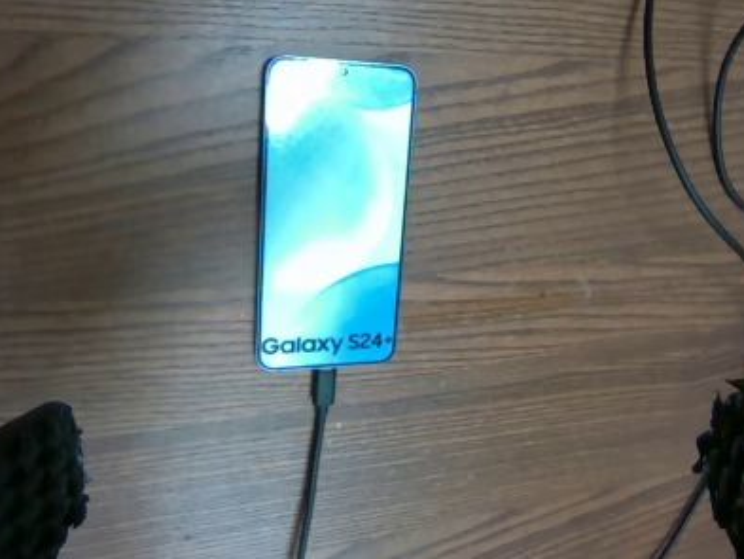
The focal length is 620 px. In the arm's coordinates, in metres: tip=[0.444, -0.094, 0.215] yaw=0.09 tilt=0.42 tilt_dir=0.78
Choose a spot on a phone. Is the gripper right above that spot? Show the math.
Phone: pixel (336, 103)
Going straight down, the gripper lands at: (228, 203)
Error right in the picture ≈ 0.052 m
Error up in the picture ≈ 0.050 m
Picture right, in the arm's axes = (cos(yaw), sin(yaw)) = (cos(0.09), sin(0.09)) = (0.996, 0.090)
Picture up, in the arm's axes = (-sin(yaw), cos(yaw)) = (-0.090, 0.996)
Move = error right · picture right + error up · picture up = 0.052 · (0.996, 0.090) + 0.050 · (-0.090, 0.996) = (0.047, 0.054) m
New position = tip + move = (0.444, -0.094) + (0.047, 0.054) = (0.491, -0.040) m
Distance to move = √(0.047² + 0.054²) = 0.072 m
Lined up (within 0.02 m)? 0.072 ≥ 0.02, so no
